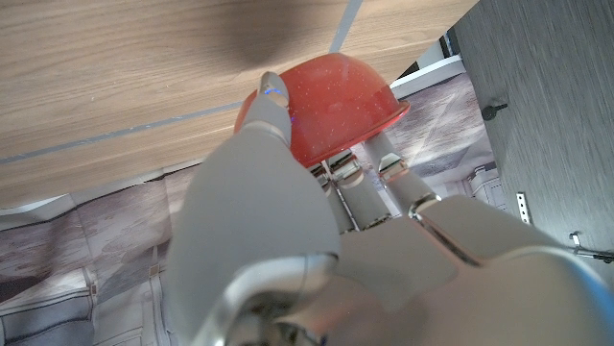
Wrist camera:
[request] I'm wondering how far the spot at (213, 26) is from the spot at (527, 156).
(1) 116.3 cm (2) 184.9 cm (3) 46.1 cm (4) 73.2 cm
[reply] (2) 184.9 cm
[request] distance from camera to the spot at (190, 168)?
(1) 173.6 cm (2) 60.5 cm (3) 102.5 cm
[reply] (2) 60.5 cm
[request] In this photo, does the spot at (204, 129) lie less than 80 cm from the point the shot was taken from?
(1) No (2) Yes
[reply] (2) Yes
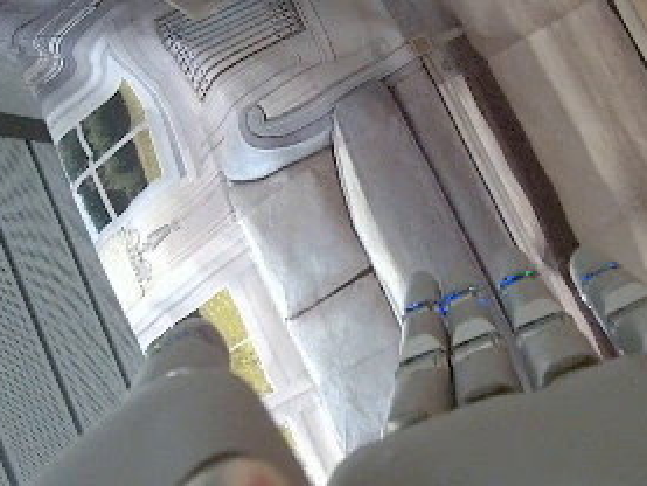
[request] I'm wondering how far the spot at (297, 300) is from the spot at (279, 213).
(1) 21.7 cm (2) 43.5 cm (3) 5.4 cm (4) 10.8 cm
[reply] (4) 10.8 cm
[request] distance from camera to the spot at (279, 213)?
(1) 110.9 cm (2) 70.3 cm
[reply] (2) 70.3 cm
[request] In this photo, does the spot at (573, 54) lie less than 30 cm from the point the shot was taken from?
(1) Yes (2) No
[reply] (2) No
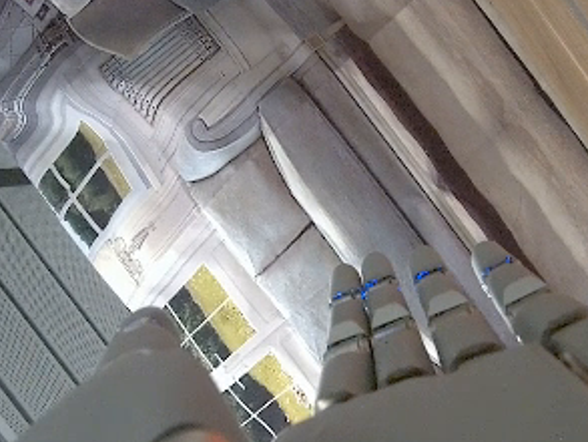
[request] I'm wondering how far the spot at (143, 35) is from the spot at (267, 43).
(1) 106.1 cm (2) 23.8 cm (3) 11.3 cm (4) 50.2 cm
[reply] (2) 23.8 cm
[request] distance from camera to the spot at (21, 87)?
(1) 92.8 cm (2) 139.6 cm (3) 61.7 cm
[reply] (1) 92.8 cm
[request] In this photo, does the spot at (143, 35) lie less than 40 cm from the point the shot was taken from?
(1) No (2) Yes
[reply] (1) No
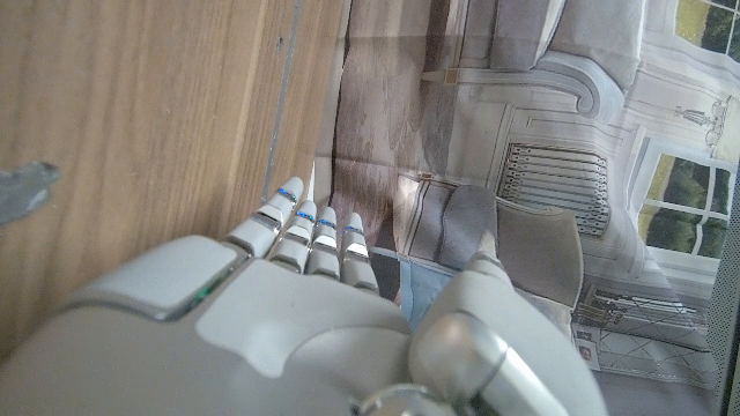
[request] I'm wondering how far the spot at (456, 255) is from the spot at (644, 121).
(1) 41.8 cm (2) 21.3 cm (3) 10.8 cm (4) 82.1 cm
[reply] (1) 41.8 cm
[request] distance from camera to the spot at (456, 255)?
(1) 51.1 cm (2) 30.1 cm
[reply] (1) 51.1 cm
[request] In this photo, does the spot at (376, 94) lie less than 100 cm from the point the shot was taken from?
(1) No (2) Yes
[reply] (2) Yes
